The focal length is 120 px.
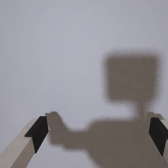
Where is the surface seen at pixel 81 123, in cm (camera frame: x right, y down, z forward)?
(-0.3, 3.9, 11.9)

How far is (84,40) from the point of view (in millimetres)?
96

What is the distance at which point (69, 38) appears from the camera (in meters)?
0.097

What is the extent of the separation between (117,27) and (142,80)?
48 millimetres

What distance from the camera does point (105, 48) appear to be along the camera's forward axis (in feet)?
0.315

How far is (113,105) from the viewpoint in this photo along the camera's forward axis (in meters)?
0.110

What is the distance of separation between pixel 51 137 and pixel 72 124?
28mm

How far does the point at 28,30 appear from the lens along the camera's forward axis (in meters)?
0.098

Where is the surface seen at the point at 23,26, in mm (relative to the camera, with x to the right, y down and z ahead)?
(-46, -45, 97)

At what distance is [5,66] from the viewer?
0.109 m

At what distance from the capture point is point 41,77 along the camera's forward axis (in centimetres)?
10.9

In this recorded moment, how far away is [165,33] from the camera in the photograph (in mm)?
88

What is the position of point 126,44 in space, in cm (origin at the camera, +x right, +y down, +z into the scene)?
(3.4, -3.2, 9.3)

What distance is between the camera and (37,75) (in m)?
0.108
